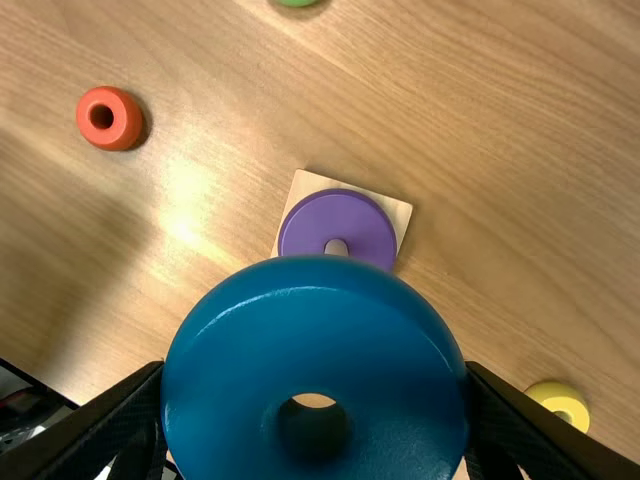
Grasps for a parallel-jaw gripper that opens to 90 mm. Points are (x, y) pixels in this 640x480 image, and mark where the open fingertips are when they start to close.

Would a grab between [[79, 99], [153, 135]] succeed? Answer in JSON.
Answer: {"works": true}

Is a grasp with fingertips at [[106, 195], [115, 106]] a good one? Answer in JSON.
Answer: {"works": false, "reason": "finger_hits_object"}

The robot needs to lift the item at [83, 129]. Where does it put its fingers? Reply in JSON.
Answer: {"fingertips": [[110, 165], [122, 74]]}

